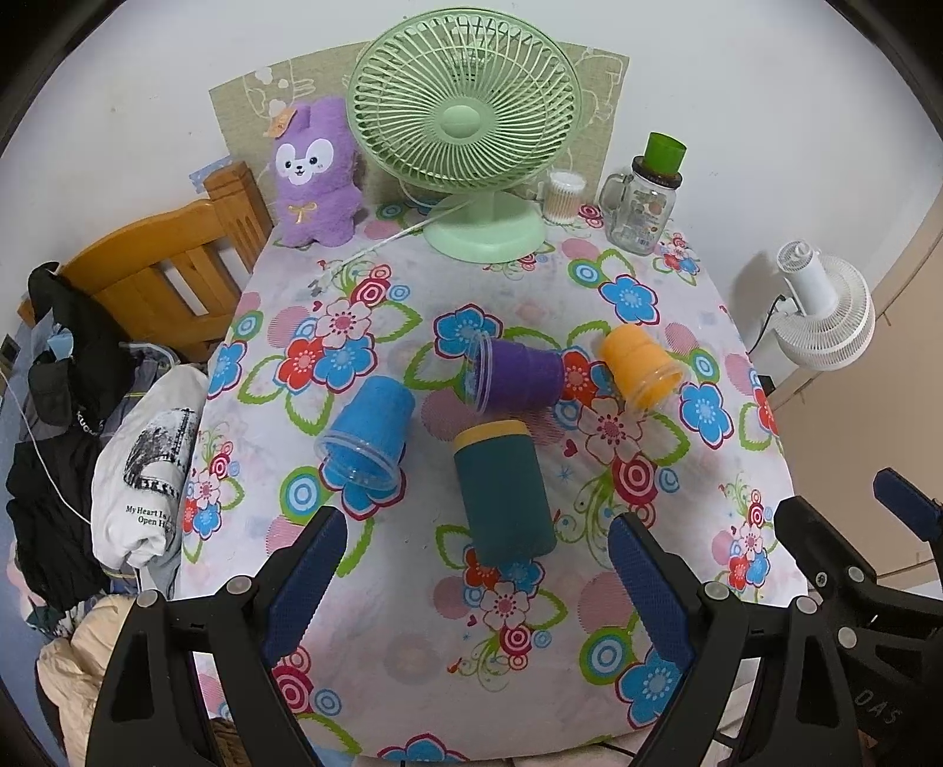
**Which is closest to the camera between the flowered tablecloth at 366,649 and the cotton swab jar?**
The flowered tablecloth

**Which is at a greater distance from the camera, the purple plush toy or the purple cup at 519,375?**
The purple plush toy

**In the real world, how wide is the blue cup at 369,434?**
Approximately 0.063 m

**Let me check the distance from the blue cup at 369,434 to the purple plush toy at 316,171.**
Approximately 0.372 m

